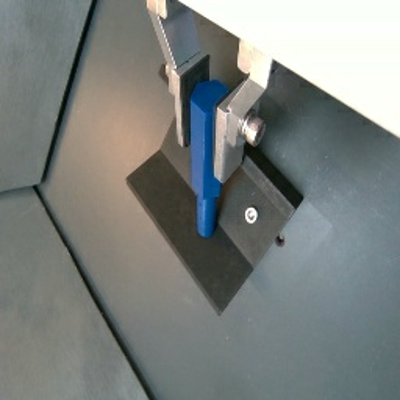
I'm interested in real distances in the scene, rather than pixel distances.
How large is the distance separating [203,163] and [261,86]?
0.171 ft

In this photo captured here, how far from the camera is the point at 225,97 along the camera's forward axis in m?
0.119

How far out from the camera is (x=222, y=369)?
0.752 feet

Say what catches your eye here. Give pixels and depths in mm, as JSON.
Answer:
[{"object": "small screw", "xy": [250, 216], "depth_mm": 192}, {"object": "peg", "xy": [203, 157], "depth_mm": 142}, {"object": "fixture", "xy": [186, 235], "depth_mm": 203}]

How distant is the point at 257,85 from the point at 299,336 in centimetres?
15.8

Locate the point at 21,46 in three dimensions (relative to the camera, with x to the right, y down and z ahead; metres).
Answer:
(-0.196, -0.129, 0.271)

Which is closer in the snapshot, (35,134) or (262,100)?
(262,100)

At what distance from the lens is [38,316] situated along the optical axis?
294 millimetres

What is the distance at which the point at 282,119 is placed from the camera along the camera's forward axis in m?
0.185

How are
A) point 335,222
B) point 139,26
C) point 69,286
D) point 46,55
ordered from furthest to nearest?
point 69,286, point 46,55, point 139,26, point 335,222

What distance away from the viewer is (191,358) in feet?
0.808

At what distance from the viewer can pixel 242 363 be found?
219mm

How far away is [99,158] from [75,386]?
195mm

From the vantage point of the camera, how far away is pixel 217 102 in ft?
0.393

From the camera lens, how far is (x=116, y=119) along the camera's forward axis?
0.269 meters

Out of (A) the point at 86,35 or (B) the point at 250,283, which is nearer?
(B) the point at 250,283

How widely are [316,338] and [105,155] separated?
0.249 metres

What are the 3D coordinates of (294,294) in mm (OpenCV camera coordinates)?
(78, 56, 191)
